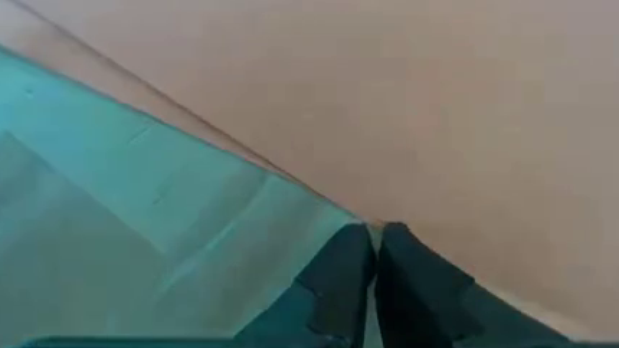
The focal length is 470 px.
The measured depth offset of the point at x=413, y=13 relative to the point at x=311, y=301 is 34 mm.
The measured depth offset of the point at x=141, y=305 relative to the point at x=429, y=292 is 26 mm.
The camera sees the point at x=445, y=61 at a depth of 103 mm.
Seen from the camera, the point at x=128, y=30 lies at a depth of 90 mm.
